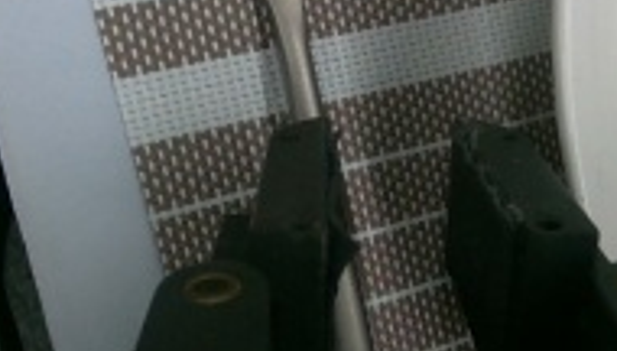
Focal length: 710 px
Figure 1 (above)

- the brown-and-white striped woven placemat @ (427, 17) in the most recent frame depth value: 12.5 centimeters
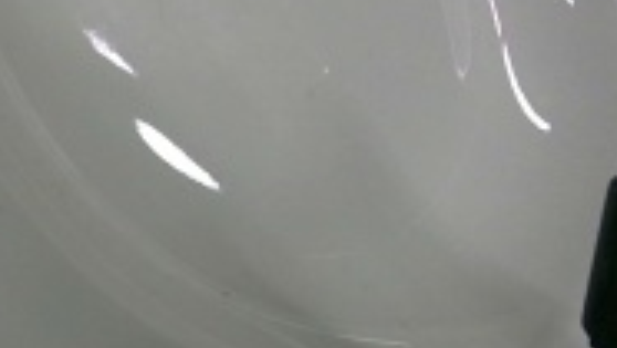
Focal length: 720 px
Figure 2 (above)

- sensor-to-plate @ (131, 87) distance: 11.2 centimeters
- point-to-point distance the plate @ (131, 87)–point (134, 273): 3.3 centimeters
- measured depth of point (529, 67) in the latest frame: 15.8 centimeters
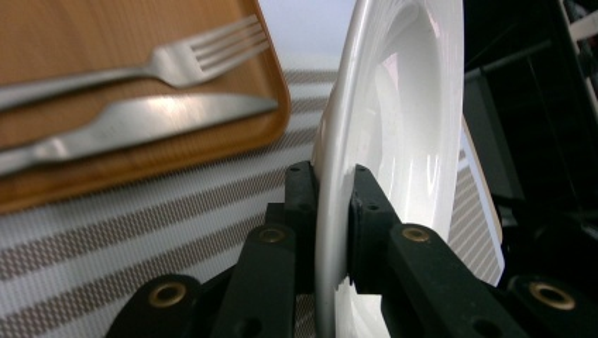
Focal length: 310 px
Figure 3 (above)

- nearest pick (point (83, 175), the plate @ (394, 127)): point (83, 175)
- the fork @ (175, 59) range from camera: 16.3 centimeters
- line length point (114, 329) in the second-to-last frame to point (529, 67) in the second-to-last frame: 11.0 centimeters
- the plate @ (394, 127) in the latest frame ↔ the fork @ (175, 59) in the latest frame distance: 12.8 centimeters
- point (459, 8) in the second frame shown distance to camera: 15.8 centimeters
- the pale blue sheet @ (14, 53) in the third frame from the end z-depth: 10.9 centimeters
